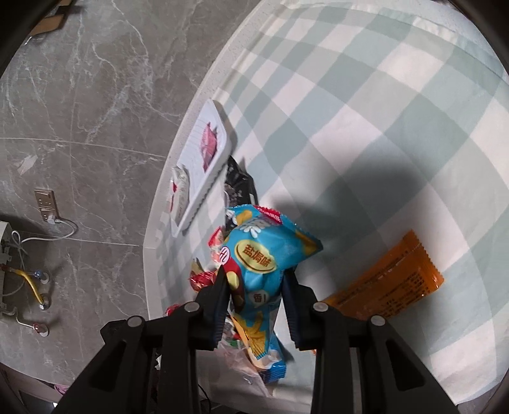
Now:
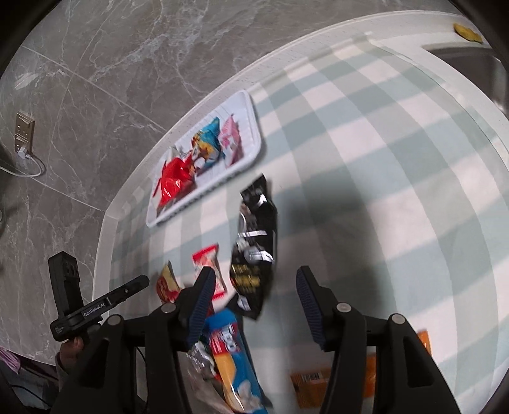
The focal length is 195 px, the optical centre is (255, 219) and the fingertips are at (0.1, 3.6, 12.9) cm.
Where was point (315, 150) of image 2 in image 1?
[266, 119]
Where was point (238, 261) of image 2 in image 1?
[230, 227]
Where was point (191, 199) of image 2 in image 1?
[198, 201]
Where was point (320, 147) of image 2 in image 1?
[269, 114]
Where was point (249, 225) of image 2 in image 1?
[231, 196]
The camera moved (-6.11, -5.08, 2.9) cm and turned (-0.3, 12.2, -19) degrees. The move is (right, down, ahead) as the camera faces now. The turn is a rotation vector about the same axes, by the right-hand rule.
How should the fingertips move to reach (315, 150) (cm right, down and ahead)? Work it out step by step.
Same point in image 1: (266, 119)
Lens distortion: small
Corrected for the turn = (266, 119) rotated by (0.3, -12.2, 19) degrees = (257, 121)
Parallax in x = 257 − 315 = -58 px
Pixels from centre = 257 − 255 = 2 px
Depth = (focal length × move right − pixels from centre × move ahead) ÷ parallax = (195 × (-6.11) − 2 × 2.9) ÷ (-58) = (-1191.45 − 5.8) ÷ (-58) = -1197.25 ÷ (-58) = 20.6 cm
Right of the camera ≈ 7.0 cm
Down from the camera ≈ -7.9 cm
Offset = (right, down, depth) − fingertips = (7.0, -7.9, 20.6) − (0.1, 3.6, 12.9) = (6.9, -11.5, 7.7) cm
If I closed now, would that point be between the fingertips? no
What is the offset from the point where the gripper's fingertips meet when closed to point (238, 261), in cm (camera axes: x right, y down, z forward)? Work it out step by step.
Same point in image 1: (230, 227)
Lens distortion: small
Corrected for the turn = (230, 227) rotated by (0.3, -12.2, 19) degrees = (186, 210)
Parallax in x = 186 − 238 = -52 px
Pixels from centre = 186 − 255 = -69 px
Depth = (focal length × move right − pixels from centre × move ahead) ÷ parallax = (195 × (-6.11) − (-69) × 2.9) ÷ (-52) = (-1191.45 − (-200.1)) ÷ (-52) = -991.35 ÷ (-52) = 19.1 cm
Right of the camera = (x − centre x) × depth ÷ focal length = (238 − 255) × 19.1 ÷ 195 = -1.7 cm
Down from the camera = (y − centre y) × depth ÷ focal length = (261 − 219) × 19.1 ÷ 195 = 4.1 cm
Offset = (right, down, depth) − fingertips = (-1.7, 4.1, 19.1) − (0.1, 3.6, 12.9) = (-1.8, 0.5, 6.2) cm
If I closed now, would that point be between the fingertips? no
